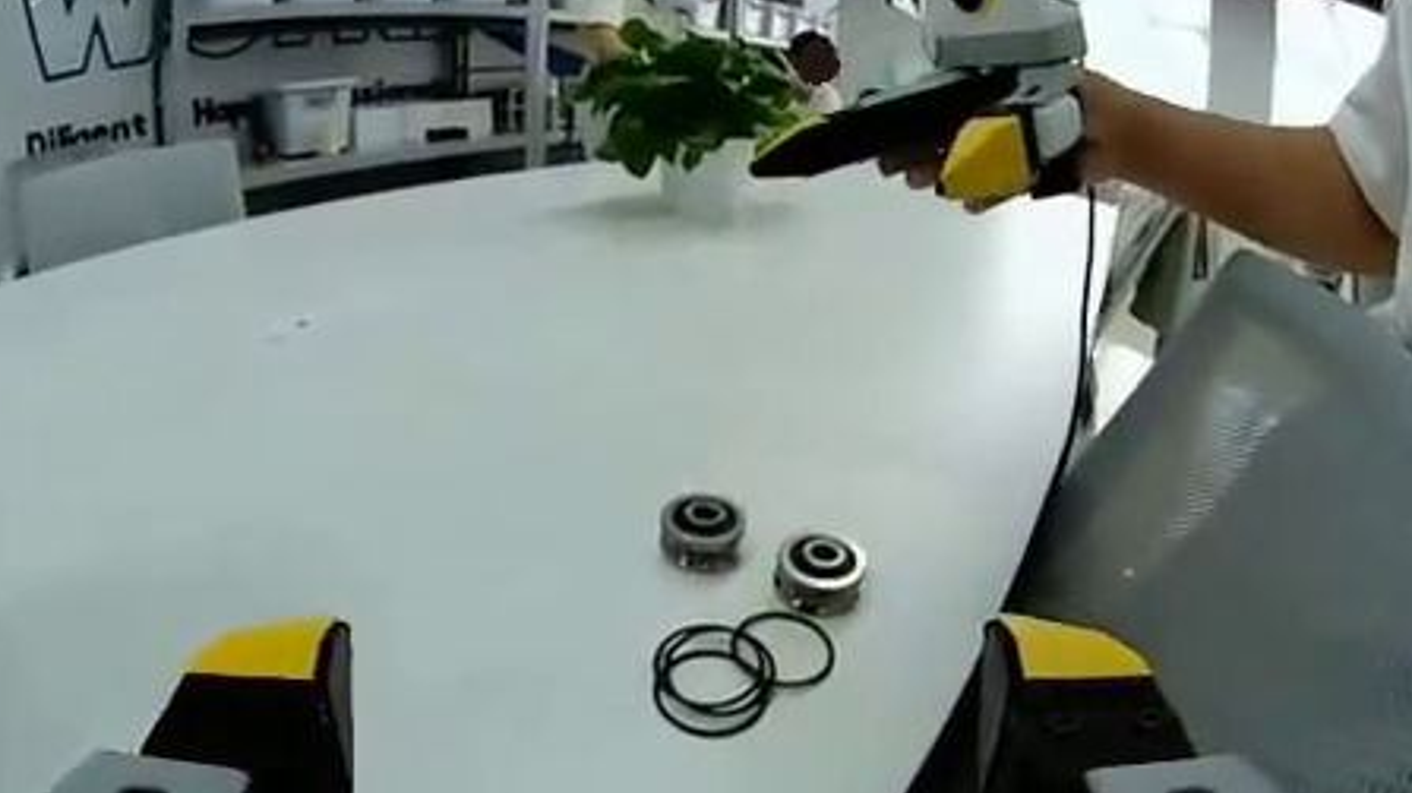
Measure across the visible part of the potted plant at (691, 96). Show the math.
Physical size ≈ 24.8 cm
Edge pixels: (637, 175), (729, 42)
Size in pixels = √((729 - 637)² + (175 - 42)²) = 162 px
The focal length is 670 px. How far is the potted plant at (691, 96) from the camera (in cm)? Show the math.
Depth = focal length · physical size / size in pixels = 670 · 24.8 / 162 = 102.6 cm
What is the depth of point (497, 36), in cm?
290.2
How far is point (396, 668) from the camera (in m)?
0.227
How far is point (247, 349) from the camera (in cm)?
49.6
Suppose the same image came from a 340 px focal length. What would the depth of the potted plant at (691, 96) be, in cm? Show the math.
Depth = focal length · physical size / size in pixels = 340 · 24.8 / 162 = 52.0 cm
